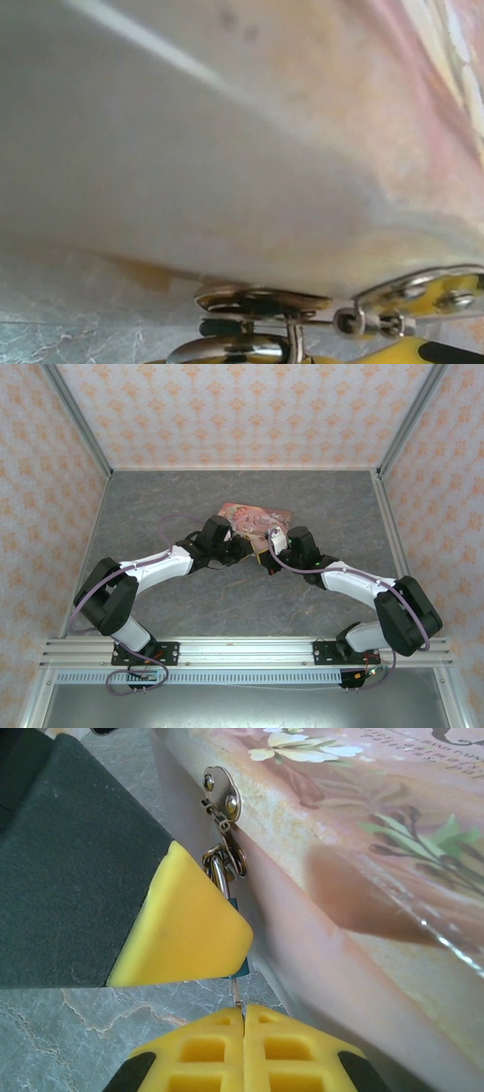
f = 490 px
Euclidean distance point column 226, row 355 to the hasp near column 260, row 303 (mm) = 10
nearer the camera, point column 479, row 342 or point column 226, row 355 = point column 226, row 355
farther one between the hasp near column 260, row 303 and point column 422, row 344 = point column 422, row 344
